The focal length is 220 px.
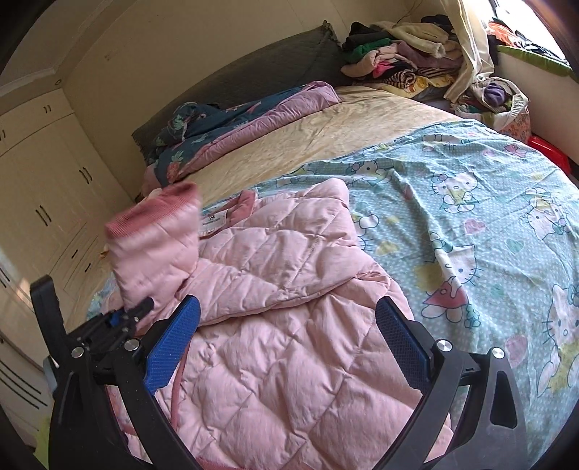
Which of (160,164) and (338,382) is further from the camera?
(160,164)

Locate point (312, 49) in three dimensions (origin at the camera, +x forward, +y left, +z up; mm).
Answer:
(1337, -202, 1547)

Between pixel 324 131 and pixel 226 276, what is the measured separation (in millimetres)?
637

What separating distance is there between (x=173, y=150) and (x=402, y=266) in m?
1.489

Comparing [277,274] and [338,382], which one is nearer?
[338,382]

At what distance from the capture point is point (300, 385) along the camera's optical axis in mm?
153

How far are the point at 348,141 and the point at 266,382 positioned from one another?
0.594 meters

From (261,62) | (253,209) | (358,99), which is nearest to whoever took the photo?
(253,209)

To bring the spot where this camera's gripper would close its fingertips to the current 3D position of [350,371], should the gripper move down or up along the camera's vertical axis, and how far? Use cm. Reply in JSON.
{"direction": "down", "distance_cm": 7.0}

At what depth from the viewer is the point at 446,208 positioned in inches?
9.82

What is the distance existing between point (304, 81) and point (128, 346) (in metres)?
1.951

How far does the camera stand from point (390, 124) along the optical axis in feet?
1.798

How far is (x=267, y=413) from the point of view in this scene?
0.483 feet

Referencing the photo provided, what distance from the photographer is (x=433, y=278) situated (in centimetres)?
19.6

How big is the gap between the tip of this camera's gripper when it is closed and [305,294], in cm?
9.3

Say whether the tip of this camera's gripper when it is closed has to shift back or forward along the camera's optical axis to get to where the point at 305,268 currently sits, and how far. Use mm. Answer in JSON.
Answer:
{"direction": "forward", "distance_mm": 105}

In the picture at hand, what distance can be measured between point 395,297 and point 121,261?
0.937 feet

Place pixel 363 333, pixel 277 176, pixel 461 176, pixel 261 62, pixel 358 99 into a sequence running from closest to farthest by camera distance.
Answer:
pixel 363 333 < pixel 461 176 < pixel 277 176 < pixel 358 99 < pixel 261 62

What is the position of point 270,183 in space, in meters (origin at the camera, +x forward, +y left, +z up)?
(0.540, 0.043, 0.132)

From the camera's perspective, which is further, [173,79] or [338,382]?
[173,79]

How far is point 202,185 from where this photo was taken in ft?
2.955

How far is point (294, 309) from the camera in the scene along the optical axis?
224 mm

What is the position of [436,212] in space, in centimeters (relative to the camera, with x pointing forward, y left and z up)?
(25.4, -20.3, 3.3)

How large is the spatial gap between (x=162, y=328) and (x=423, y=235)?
28.0 cm

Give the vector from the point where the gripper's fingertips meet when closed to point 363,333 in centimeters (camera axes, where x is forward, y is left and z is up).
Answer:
(3.8, -6.3, -4.5)

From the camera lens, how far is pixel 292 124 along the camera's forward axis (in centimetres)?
99.1

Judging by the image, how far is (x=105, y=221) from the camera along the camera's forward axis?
1.909 m
